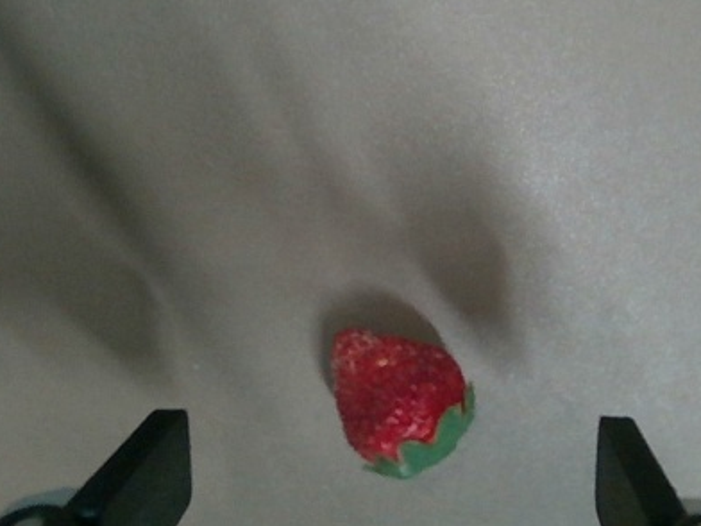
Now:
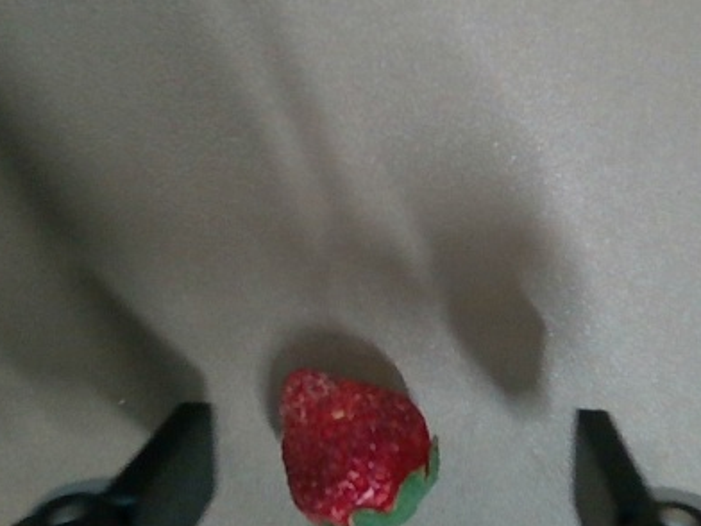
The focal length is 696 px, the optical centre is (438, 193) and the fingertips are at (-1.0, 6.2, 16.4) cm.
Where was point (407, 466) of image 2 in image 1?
[445, 403]
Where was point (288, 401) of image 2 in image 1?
[338, 355]
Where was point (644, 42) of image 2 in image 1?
[632, 19]
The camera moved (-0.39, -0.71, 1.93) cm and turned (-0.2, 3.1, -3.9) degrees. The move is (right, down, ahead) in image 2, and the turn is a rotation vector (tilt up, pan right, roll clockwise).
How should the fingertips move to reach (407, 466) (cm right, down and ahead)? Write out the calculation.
Match in image 1: (445, 403)
Lens distortion: small
Without the rotation = (445, 403) rotated by (0.2, -3.1, 3.9) degrees = (393, 399)
Disparity in y = 399 - 466 = -67 px
Pixels from centre = 399 - 193 = 206 px
Depth = (focal length * move down - pixels from centre * move ahead) / disparity = (696 * (-0.71) - 206 * 1.93) / (-67) = (-494.16 - 397.58) / (-67) = -891.74 / (-67) = 13.3 cm
Right of the camera = (x - centre x) * depth / focal length = (407 - 438) * 13.3 / 696 = -0.6 cm
Down from the camera = (y - centre y) * depth / focal length = (466 - 193) * 13.3 / 696 = 5.2 cm
From the fingertips = (right, down, depth) - fingertips = (-0.6, 5.2, 13.3) - (-1.0, 6.2, 16.4) = (0.4, -1.0, -3.1) cm
Between the fingers? maybe
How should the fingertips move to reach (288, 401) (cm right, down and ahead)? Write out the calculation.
Match in image 1: (338, 355)
Lens distortion: small
Without the rotation = (338, 355) rotated by (0.2, -3.1, 3.9) degrees = (288, 345)
Disparity in y = 345 - 401 = -56 px
Pixels from centre = 345 - 193 = 152 px
Depth = (focal length * move down - pixels from centre * move ahead) / disparity = (696 * (-0.71) - 152 * 1.93) / (-56) = (-494.16 - 293.36) / (-56) = -787.52 / (-56) = 14.1 cm
Right of the camera = (x - centre x) * depth / focal length = (288 - 438) * 14.1 / 696 = -3.0 cm
Down from the camera = (y - centre y) * depth / focal length = (401 - 193) * 14.1 / 696 = 4.2 cm
From the fingertips = (right, down, depth) - fingertips = (-3.0, 4.2, 14.1) - (-1.0, 6.2, 16.4) = (-2.0, -2.0, -2.3) cm
Between the fingers? no
